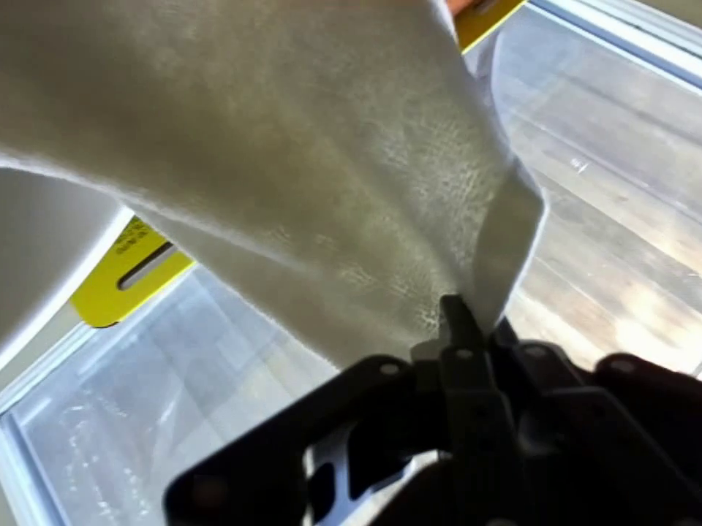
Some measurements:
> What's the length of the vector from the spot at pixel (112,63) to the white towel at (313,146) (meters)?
0.07 m
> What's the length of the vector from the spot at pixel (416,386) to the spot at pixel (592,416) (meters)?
0.04 m
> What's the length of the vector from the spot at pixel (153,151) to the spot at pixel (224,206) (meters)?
0.03 m
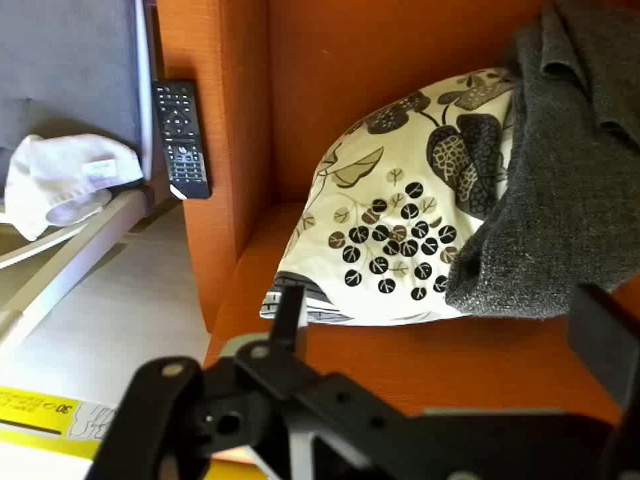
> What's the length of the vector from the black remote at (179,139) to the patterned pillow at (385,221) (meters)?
0.30 m
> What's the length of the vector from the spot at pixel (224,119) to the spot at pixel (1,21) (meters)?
0.49 m
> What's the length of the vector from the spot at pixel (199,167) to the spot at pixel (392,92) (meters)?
0.34 m
